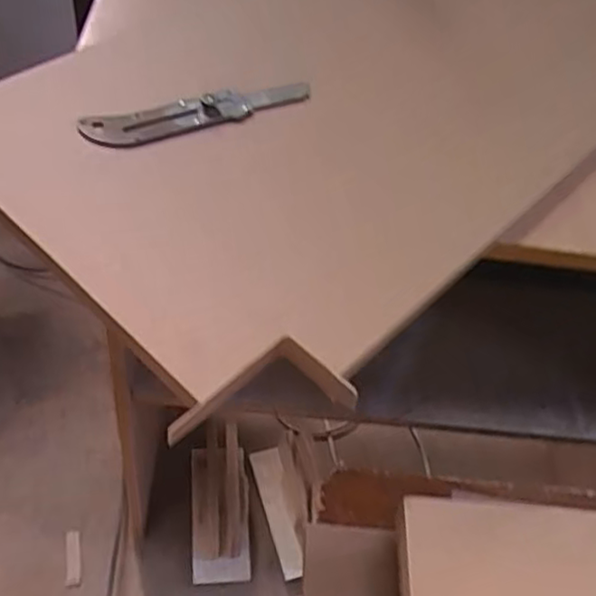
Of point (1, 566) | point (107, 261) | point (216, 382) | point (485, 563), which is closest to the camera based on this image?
point (485, 563)

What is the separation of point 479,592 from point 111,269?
427 millimetres

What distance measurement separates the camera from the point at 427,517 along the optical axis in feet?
1.541

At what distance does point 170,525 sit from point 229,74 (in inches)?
30.55

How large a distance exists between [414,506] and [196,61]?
495 millimetres

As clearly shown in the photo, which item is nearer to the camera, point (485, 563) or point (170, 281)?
point (485, 563)

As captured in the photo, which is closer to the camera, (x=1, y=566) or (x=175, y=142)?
(x=175, y=142)

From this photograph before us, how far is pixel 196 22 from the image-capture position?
701mm

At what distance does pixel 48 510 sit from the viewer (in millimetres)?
1187

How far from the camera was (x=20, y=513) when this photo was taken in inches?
46.69

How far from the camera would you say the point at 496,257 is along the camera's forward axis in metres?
0.531

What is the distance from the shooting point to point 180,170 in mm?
559

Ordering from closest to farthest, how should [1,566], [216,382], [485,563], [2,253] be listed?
[485,563] < [216,382] < [1,566] < [2,253]

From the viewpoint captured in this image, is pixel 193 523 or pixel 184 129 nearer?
pixel 184 129

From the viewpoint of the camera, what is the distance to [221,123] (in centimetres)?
53.8

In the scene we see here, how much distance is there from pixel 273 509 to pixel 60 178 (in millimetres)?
819

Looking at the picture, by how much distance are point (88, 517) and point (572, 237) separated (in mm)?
945

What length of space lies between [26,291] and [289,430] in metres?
0.654

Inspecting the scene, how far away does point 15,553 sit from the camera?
1.167 metres

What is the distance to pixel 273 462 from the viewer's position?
4.217 feet

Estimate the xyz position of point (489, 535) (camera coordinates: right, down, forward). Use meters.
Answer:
(0.131, 0.162, 0.477)

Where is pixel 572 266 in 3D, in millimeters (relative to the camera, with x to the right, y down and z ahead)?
(211, -24, 533)

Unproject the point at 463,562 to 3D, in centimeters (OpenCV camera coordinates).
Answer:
(11.1, 17.7, 46.8)
